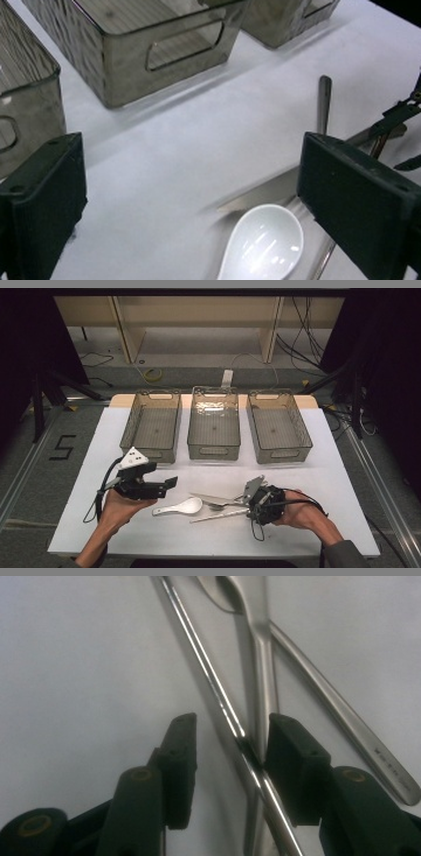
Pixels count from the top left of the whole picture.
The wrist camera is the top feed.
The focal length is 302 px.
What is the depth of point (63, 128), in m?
0.21
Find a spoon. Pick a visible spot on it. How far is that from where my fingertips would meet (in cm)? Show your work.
Where the fingertips would meet: at (194, 149), depth ≈ 11.4 cm
Spoon: at (259, 250), depth ≈ 20.4 cm
Ahead = object depth − fingertip depth = 20.4 − 11.4 = 9.0 cm
Right of the fingertips ≈ 5.2 cm
Down from the fingertips ≈ 7.5 cm
Total distance = √(ahead² + right² + down²) = √(9.0² + 5.2² + 7.5²) = 12.8 cm
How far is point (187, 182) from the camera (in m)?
0.23
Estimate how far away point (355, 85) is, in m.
0.34
